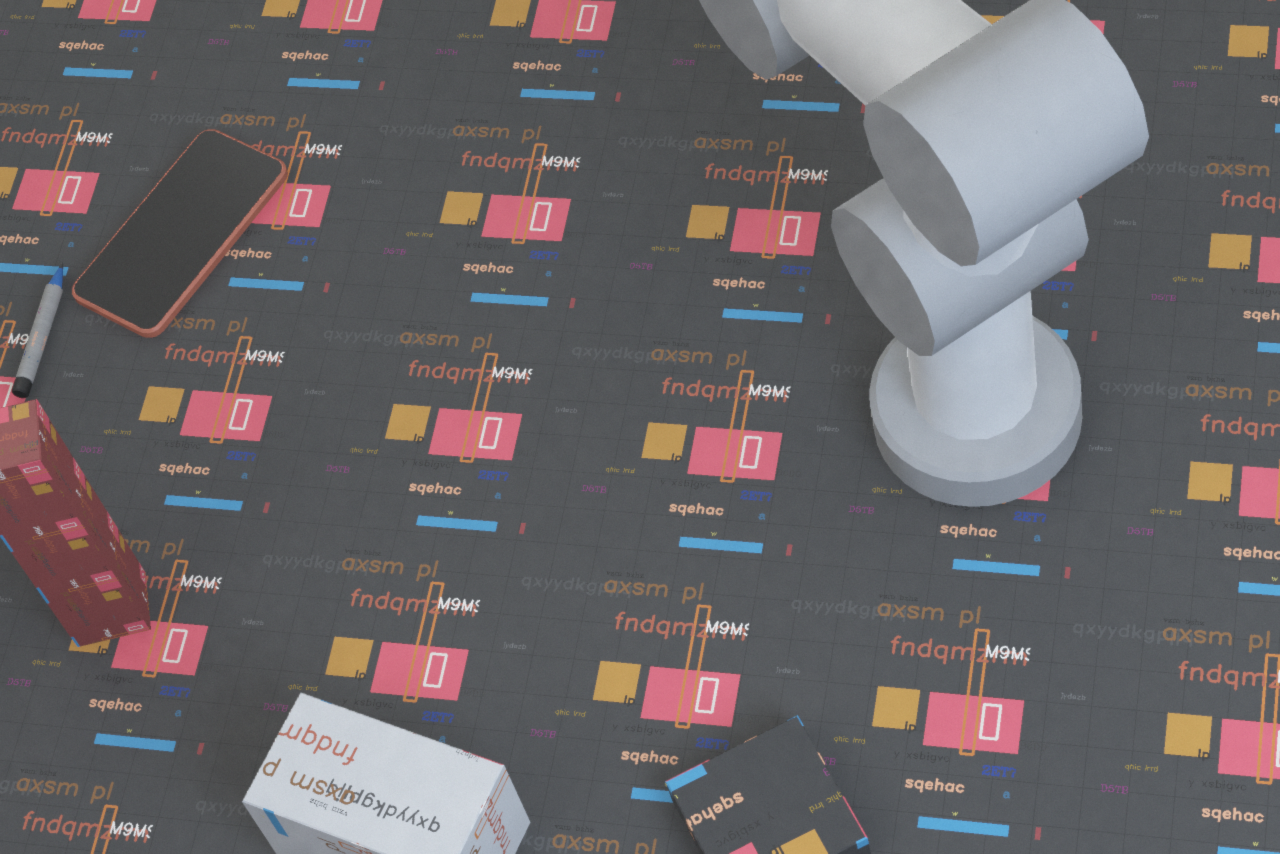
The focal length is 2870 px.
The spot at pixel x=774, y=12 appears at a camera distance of 5 ft.
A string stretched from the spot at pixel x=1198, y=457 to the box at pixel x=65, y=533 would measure 2 ft.
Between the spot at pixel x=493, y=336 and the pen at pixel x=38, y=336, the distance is 1 ft.
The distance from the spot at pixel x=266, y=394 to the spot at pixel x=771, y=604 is 1 ft.
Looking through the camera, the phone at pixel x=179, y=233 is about 6 ft away.
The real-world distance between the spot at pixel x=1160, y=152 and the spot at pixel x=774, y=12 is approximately 1 ft.
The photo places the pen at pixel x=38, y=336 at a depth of 6 ft.
